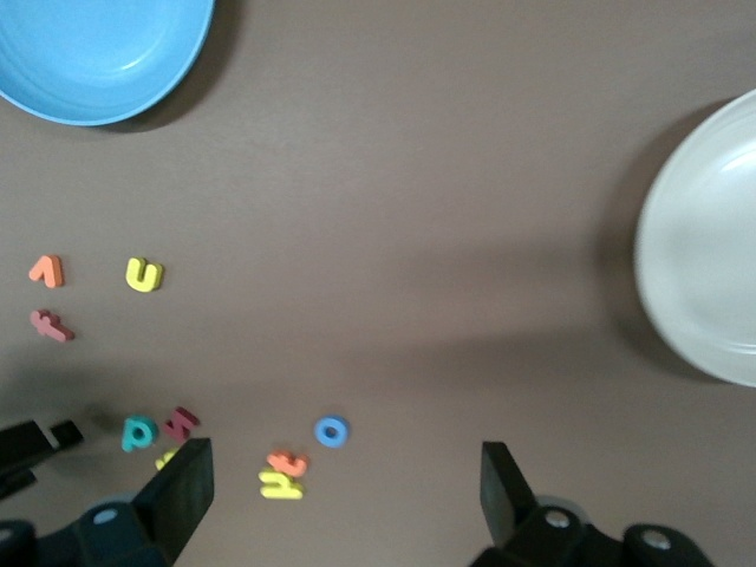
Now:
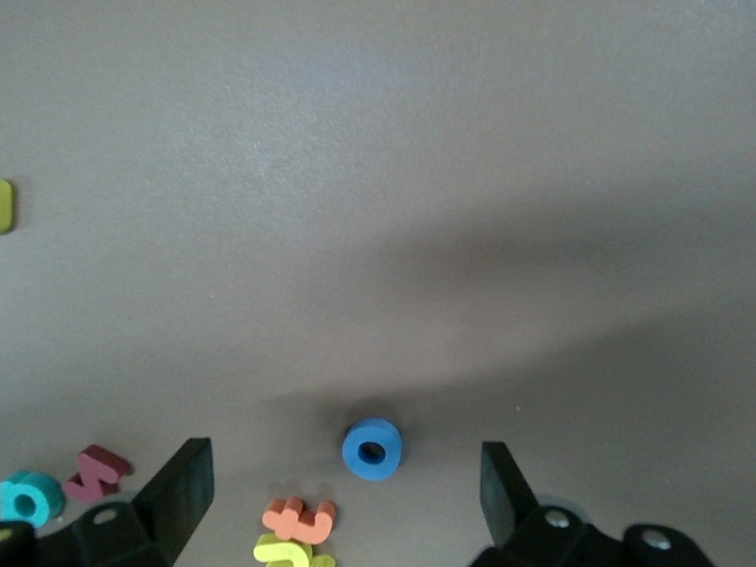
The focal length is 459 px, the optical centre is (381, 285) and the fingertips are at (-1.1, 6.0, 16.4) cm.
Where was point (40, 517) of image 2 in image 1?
[146, 442]
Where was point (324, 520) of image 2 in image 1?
[301, 464]
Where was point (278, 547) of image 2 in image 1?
[273, 474]
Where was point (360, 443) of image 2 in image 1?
[325, 427]
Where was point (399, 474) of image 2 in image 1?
[346, 446]
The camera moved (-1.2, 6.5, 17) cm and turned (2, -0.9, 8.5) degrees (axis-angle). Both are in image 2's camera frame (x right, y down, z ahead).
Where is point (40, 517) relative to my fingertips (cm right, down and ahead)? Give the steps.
Match in image 1: (146, 442)
Lens distortion: small
Without the rotation = (146, 442) rotated by (-2, 0.9, -8.5) degrees = (179, 492)
Shift in x = 179 - 40 = 139 px
Pixels from centre = 179 - 381 = -202 px
Depth = (focal length * move right - pixels from centre * move ahead) / shift = (459 * (-1.2) - (-202) * 17) / 139 = (-550.8 - (-3434)) / 139 = 2883.2 / 139 = 20.7 cm
Right of the camera ~ -15.5 cm
Down from the camera ~ 10.6 cm
Offset = (right, down, depth) - fingertips = (-15.5, 10.6, 20.7) - (-1.1, 6.0, 16.4) = (-14.4, 4.6, 4.3) cm
Between the fingers? no
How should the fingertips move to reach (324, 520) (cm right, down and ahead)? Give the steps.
Match in image 1: (301, 464)
Lens distortion: small
Without the rotation = (301, 464) rotated by (-2, 0.9, -8.5) degrees = (336, 492)
Shift in y = 492 - 520 = -28 px
Pixels from centre = 492 - 285 = 207 px
Depth = (focal length * move down - pixels from centre * move ahead) / shift = (459 * 6.5 - 207 * 17) / (-28) = (2983.5 - 3519) / (-28) = -535.5 / (-28) = 19.1 cm
Right of the camera = (x - centre x) * depth / focal length = (324 - 381) * 19.1 / 459 = -2.4 cm
Down from the camera = (y - centre y) * depth / focal length = (520 - 285) * 19.1 / 459 = 9.8 cm
Offset = (right, down, depth) - fingertips = (-2.4, 9.8, 19.1) - (-1.1, 6.0, 16.4) = (-1.3, 3.8, 2.7) cm
Between the fingers? no
